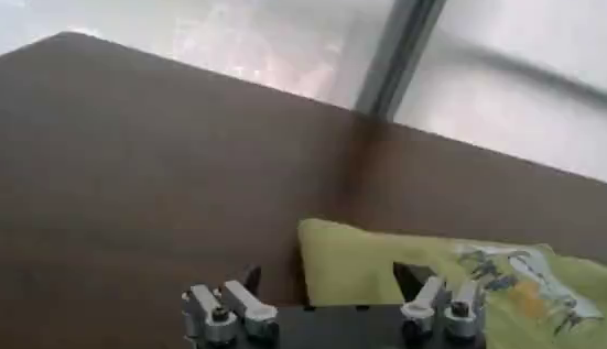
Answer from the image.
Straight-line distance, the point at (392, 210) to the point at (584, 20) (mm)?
It comes to 744 mm.
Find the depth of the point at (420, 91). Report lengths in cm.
It's roughly 82.3 cm from the lens.
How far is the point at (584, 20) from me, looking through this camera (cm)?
Approximately 77.3 cm.
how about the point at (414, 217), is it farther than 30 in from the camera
Nope.
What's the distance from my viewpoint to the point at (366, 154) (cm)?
The camera is 48.6 cm from the point at (366, 154).
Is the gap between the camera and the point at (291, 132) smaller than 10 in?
Nope.
